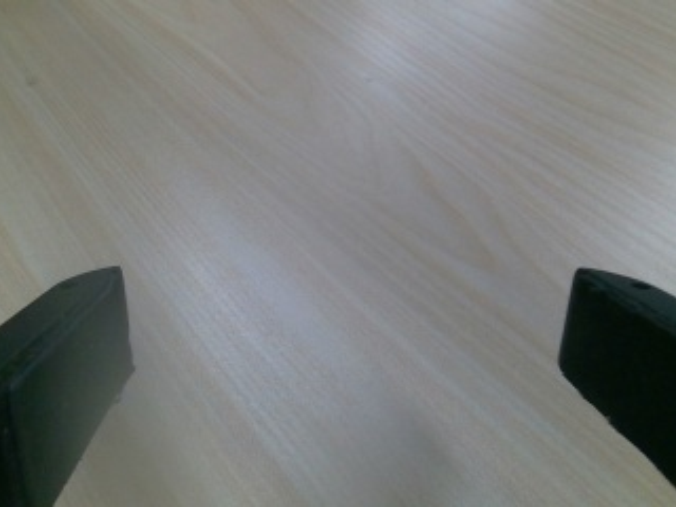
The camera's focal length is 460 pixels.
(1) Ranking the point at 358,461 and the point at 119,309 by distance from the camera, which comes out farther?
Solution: For the point at 358,461 versus the point at 119,309, the deeper object is the point at 358,461.
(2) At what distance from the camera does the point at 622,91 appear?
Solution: The distance between the lens and the point at 622,91 is 0.241 m.
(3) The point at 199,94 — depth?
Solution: The camera depth at the point at 199,94 is 0.211 m.
